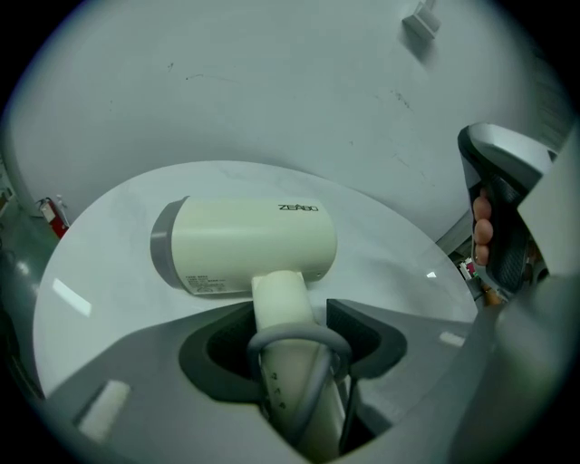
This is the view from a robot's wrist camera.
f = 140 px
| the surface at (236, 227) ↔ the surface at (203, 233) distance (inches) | 0.8 |
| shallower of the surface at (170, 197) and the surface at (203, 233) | surface at (203, 233) |
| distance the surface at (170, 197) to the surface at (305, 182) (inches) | 10.4 |
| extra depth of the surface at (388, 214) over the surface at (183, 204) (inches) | 12.0 |
